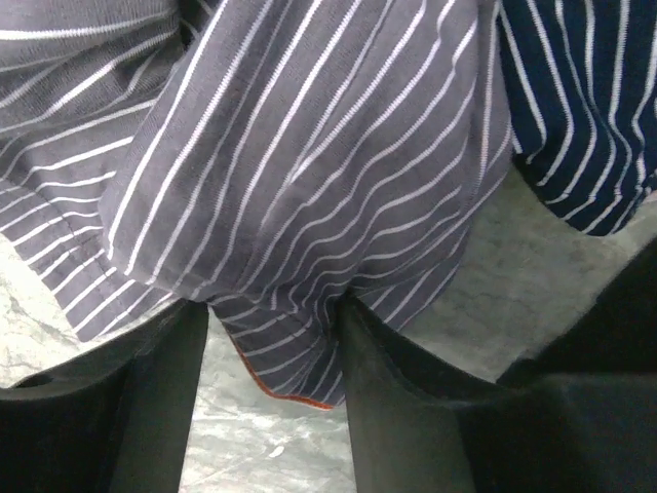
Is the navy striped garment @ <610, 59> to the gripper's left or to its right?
right
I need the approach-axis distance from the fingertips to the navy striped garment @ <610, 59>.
1.7 cm
